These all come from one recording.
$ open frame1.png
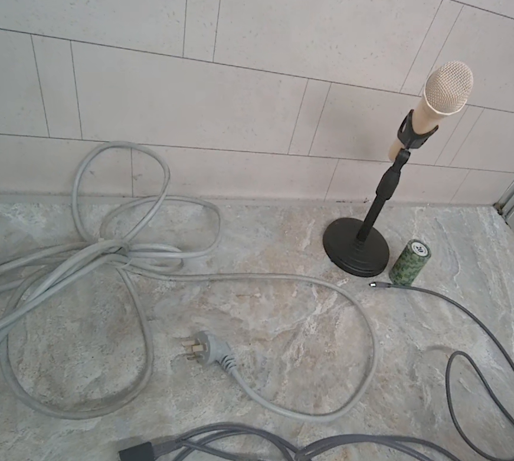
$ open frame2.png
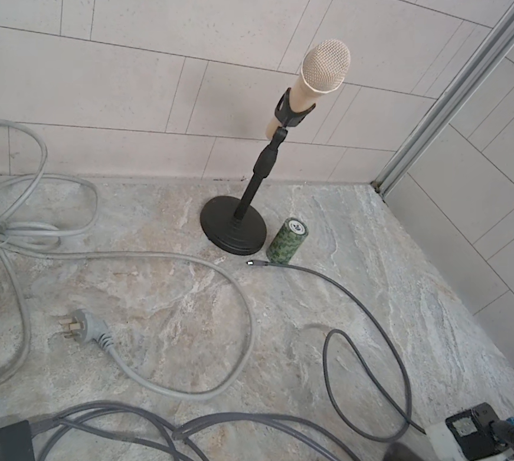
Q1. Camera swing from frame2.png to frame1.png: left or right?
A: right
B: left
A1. B

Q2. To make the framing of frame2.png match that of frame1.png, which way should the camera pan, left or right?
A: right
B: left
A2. B

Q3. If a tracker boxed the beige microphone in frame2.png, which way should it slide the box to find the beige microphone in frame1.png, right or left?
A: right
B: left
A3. A

